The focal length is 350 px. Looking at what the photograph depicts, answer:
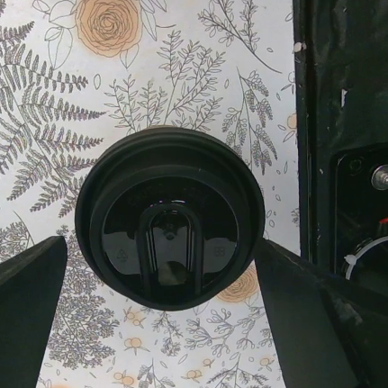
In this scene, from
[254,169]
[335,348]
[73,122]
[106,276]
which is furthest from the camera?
[254,169]

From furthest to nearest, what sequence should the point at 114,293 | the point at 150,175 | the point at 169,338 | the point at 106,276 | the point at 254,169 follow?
1. the point at 169,338
2. the point at 114,293
3. the point at 254,169
4. the point at 106,276
5. the point at 150,175

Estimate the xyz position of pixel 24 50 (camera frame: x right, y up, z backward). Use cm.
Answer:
(-10.6, 8.9, -21.2)

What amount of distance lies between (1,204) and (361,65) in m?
0.268

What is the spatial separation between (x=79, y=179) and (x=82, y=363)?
0.579 ft

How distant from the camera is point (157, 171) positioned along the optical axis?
133 millimetres

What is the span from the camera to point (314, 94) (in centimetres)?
25.0

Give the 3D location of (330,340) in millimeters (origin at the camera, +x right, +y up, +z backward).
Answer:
(33, -35, -87)

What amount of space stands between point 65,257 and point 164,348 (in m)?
0.203

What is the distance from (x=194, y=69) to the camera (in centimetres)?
23.0

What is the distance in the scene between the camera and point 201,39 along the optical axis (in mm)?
225

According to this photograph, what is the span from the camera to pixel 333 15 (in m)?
0.233

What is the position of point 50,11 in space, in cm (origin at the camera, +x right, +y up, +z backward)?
(-8.7, 11.0, -20.7)

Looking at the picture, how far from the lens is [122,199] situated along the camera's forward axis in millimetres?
139

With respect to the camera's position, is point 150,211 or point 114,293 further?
point 114,293

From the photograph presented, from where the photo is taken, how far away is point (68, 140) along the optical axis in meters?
0.236

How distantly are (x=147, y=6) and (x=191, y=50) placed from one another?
3.7 cm

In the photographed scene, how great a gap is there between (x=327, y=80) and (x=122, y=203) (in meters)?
0.179

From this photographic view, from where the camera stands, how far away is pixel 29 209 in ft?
0.819

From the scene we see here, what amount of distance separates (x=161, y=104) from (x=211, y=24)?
0.190ft

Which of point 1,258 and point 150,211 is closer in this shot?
point 150,211

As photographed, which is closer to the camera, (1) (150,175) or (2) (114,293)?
(1) (150,175)

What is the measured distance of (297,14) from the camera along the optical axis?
0.749 ft
